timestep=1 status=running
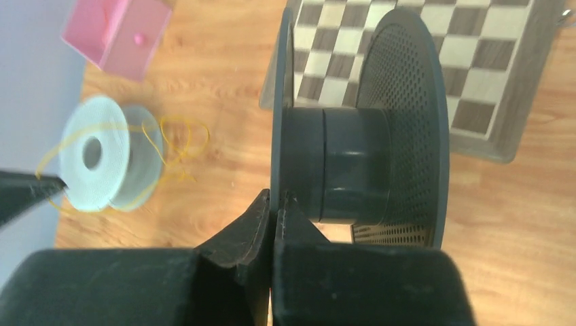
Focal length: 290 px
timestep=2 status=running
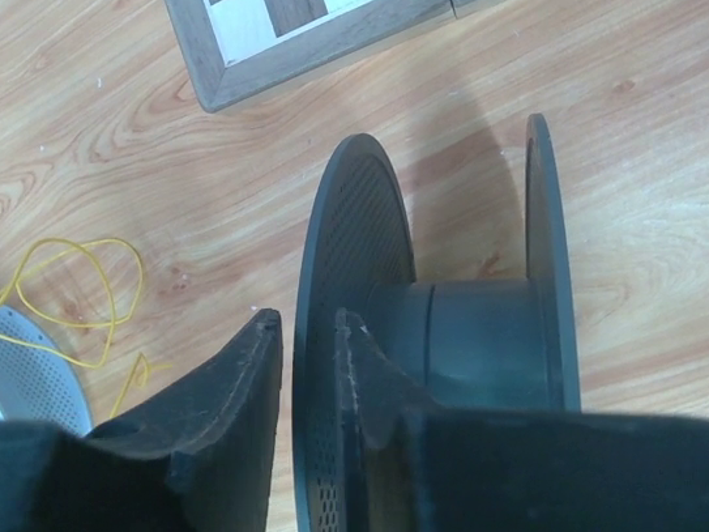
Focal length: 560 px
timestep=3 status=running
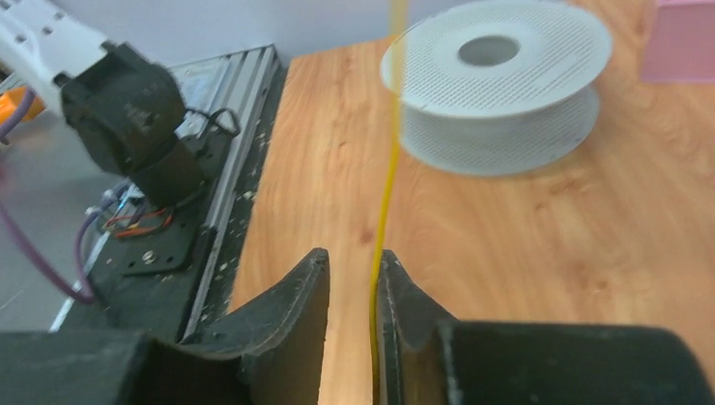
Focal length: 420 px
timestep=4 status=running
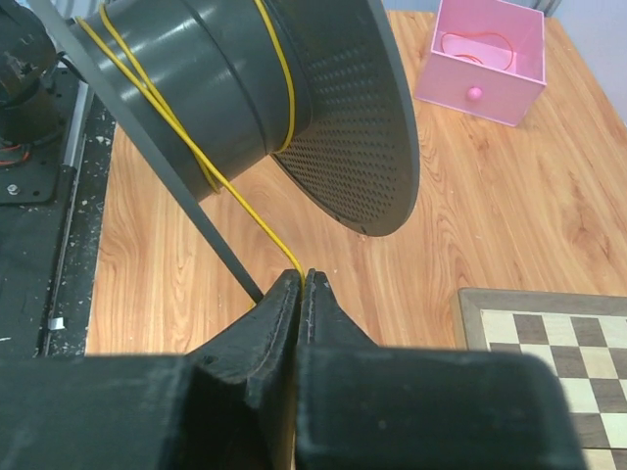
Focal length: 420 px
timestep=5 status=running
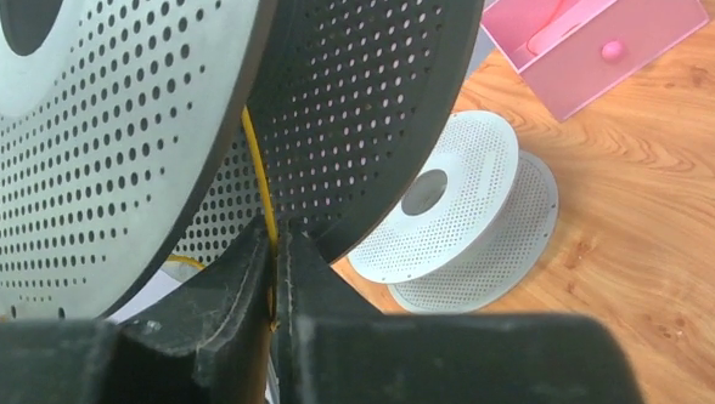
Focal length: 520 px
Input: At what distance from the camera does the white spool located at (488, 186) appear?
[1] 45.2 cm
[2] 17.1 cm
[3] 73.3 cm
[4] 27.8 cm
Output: 1
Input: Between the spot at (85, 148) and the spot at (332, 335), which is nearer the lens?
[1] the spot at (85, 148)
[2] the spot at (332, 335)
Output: 2
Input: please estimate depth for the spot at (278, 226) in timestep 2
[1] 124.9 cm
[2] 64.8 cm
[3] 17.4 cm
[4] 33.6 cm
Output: 4
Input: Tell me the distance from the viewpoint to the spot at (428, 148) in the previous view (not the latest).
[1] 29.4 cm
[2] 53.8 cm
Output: 2
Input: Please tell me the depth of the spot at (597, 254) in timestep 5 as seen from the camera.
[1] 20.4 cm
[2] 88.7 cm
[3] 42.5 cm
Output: 3
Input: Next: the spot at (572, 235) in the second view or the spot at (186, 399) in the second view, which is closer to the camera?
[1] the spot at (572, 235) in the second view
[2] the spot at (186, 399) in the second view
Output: 2
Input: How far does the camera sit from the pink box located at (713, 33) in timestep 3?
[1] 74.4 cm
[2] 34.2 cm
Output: 2
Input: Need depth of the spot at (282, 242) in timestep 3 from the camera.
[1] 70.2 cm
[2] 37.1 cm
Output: 2
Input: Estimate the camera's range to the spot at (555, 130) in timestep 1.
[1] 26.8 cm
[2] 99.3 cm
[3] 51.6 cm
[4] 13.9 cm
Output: 1
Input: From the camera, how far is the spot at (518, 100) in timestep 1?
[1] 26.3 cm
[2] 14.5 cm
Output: 1
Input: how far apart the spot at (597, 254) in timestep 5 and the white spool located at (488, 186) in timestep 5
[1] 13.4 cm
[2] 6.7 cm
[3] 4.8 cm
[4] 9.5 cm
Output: 4
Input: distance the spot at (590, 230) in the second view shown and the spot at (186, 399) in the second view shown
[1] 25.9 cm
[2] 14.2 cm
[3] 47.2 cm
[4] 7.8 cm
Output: 1
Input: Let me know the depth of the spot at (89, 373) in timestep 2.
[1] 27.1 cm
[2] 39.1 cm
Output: 2
